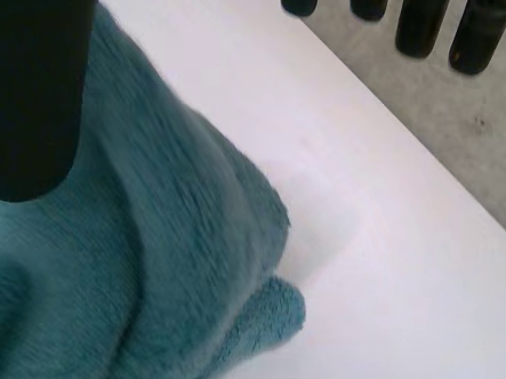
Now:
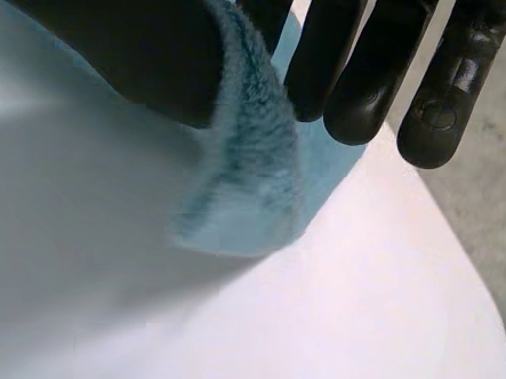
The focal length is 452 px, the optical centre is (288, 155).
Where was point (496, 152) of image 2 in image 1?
out of view
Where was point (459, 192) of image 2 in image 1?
out of view
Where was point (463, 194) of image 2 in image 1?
out of view
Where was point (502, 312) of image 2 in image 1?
out of view
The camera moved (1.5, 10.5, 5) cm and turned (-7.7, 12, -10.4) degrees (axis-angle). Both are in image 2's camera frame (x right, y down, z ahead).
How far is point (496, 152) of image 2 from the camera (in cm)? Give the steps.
Match in image 1: out of view, so can't triangulate
Estimated depth ≈ 55.9 cm
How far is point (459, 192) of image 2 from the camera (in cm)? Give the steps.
Match in image 1: out of view, so can't triangulate
Estimated depth ≈ 58.8 cm
